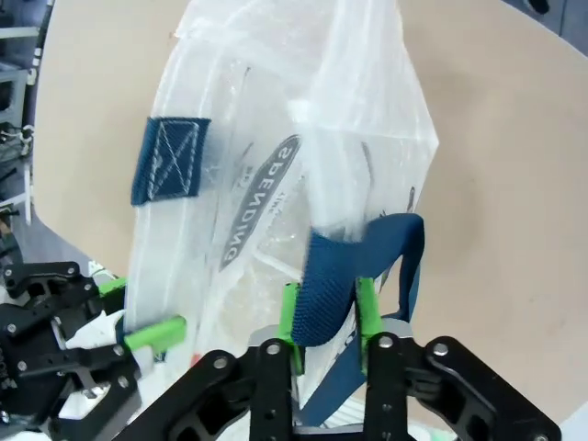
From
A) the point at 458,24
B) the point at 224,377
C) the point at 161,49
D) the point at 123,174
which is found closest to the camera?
the point at 224,377

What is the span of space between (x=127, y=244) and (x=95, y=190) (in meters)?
0.107

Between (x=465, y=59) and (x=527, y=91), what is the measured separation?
80mm

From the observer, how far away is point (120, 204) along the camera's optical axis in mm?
477

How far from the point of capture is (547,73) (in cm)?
26.2

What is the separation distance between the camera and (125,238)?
0.500 m

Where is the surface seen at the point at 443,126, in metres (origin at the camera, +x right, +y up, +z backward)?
(0.159, 0.109, -0.322)

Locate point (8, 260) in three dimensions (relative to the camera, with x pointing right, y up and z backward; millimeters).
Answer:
(-2283, -263, -1942)

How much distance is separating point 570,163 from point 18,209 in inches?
106.91

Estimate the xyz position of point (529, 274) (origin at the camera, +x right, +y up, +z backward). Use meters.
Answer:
(0.301, -0.060, -0.349)

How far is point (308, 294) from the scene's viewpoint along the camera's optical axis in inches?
4.67

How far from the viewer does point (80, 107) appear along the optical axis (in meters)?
0.431

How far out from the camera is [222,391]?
97 millimetres

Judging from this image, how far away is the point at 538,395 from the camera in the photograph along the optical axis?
1.339ft

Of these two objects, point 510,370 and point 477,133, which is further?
point 510,370

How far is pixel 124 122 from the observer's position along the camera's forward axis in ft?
1.380

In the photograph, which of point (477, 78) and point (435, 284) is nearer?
point (477, 78)

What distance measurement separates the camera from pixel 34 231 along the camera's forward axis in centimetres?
179.9

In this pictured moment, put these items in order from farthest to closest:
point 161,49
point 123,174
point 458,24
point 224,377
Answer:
point 123,174 > point 161,49 > point 458,24 > point 224,377

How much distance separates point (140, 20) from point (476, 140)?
45.2cm

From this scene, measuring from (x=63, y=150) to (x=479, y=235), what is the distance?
649 mm

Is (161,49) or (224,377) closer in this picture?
(224,377)

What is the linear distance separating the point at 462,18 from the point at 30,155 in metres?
2.225
